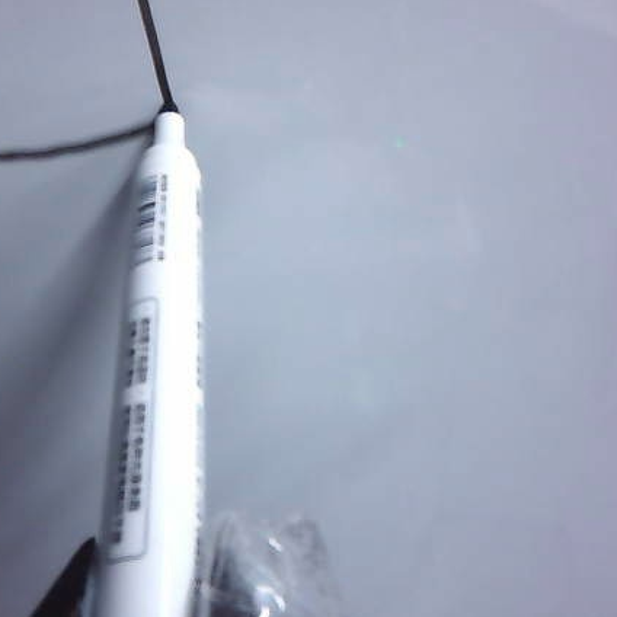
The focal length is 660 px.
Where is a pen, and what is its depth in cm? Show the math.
Location: (159, 358)
Edges: (118, 377), (202, 386)
Size in pixels = sqrt((202 - 118)**2 + (386 - 377)**2) = 84 px
Actual size ~ 1.4 cm
Depth = focal length * actual size / size in pixels = 660 * 1.4 / 84 = 11.0 cm
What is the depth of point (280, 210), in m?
0.165
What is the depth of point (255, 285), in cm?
17.8
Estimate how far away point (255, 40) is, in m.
0.144
